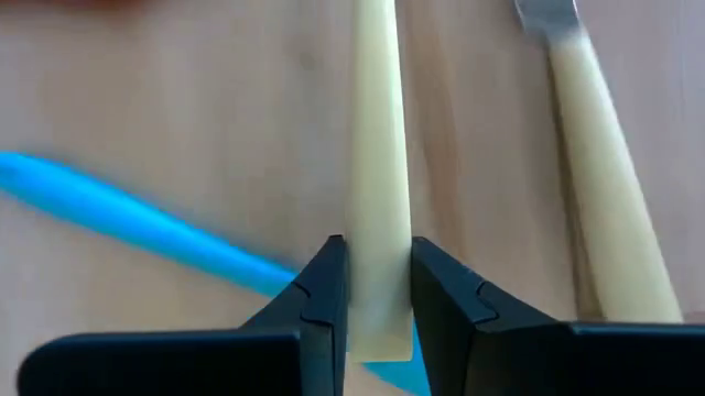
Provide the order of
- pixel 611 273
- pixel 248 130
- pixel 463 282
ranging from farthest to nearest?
1. pixel 248 130
2. pixel 611 273
3. pixel 463 282

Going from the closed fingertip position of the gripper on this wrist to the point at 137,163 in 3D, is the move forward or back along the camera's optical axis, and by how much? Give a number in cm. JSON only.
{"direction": "forward", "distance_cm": 2.1}

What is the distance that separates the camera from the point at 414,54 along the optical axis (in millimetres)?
117

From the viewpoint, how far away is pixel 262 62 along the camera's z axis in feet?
0.400

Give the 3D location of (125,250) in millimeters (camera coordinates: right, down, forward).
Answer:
(-86, 21, 135)

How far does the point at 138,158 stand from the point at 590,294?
0.543 ft

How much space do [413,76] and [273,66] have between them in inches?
1.86

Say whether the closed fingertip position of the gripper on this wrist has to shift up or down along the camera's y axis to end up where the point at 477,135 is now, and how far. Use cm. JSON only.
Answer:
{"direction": "up", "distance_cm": 3.8}

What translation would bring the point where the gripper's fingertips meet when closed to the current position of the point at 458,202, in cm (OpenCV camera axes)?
(2.6, -1.6, 1.2)

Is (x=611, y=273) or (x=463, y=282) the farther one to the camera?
(x=611, y=273)

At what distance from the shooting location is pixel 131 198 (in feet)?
0.431

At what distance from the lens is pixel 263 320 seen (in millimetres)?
60

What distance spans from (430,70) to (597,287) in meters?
0.085

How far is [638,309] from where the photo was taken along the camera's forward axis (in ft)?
0.334

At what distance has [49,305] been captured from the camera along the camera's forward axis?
14.1 centimetres

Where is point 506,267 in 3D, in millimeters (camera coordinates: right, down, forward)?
(53, 25, 122)

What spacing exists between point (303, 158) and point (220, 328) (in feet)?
0.235

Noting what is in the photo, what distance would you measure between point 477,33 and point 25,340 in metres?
0.207

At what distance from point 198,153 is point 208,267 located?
0.041 meters

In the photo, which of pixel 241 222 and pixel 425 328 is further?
pixel 241 222

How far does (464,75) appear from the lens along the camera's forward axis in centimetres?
11.6

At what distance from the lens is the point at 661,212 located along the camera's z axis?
115 millimetres

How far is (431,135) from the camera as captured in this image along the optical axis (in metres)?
0.120

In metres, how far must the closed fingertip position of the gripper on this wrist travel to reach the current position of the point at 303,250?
0.033

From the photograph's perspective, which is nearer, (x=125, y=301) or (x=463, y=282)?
(x=463, y=282)

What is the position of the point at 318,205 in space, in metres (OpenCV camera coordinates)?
(-0.011, 0.003, 0.126)

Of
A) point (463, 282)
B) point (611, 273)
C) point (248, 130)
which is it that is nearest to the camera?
point (463, 282)
